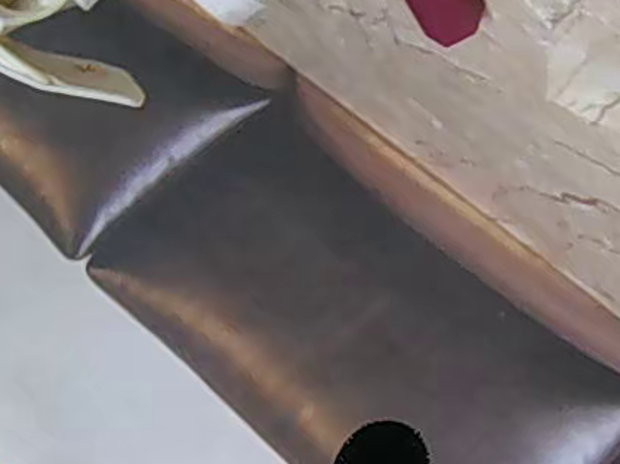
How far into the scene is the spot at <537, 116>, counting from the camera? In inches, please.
around 13.8 inches
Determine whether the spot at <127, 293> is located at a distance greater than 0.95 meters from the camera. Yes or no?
no
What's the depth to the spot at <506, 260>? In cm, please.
around 56.7 centimeters
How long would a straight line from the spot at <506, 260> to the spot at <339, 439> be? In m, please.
around 0.172 meters
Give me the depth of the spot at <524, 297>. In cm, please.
around 54.9 centimeters
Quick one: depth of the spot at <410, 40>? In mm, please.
around 413 millimeters
